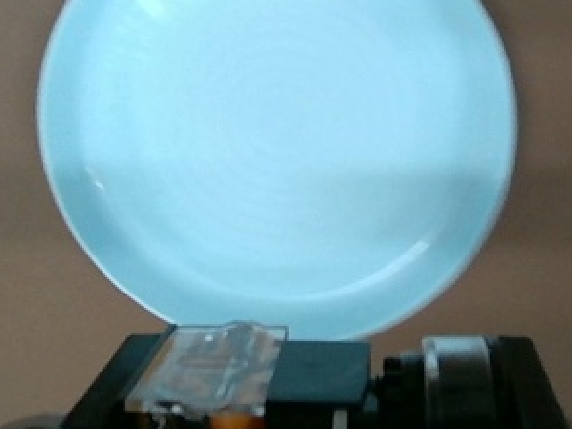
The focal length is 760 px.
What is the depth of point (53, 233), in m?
0.324
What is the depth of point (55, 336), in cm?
33.4
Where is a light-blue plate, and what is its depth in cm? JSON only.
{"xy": [280, 108], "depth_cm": 30.7}
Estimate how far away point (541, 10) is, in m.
0.307
